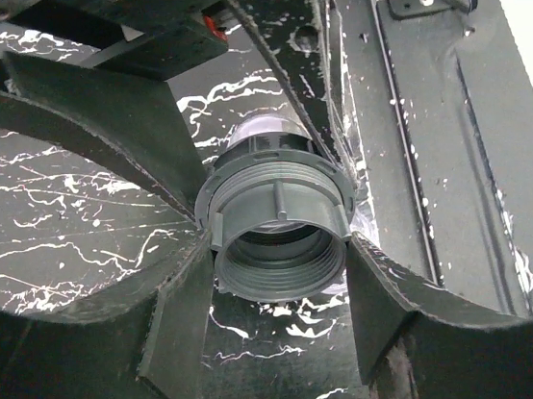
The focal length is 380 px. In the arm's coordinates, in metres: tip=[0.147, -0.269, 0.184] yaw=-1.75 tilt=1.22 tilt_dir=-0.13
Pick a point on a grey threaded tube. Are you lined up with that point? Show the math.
Grey threaded tube: at (279, 237)
Where the gripper would land if lowered straight down: (280, 241)
Offset right in the image ≈ -0.003 m
Offset up in the image ≈ 0.006 m
Image right, in the arm's axes = (cos(yaw), sin(yaw)) = (cos(-1.75), sin(-1.75)) = (-0.178, -0.984)
Image up, in the arm's axes = (-sin(yaw), cos(yaw)) = (0.984, -0.178)
Move = offset right × image right + offset up × image up = -0.003 × (-0.178, -0.984) + 0.006 × (0.984, -0.178) = (0.006, 0.002) m
Target = tip + move = (0.147, -0.269) + (0.006, 0.002) = (0.153, -0.267) m
Distance to move = √(0.006² + 0.002²) = 0.006 m
Lined up (within 0.02 m)? 0.006 < 0.02, so yes
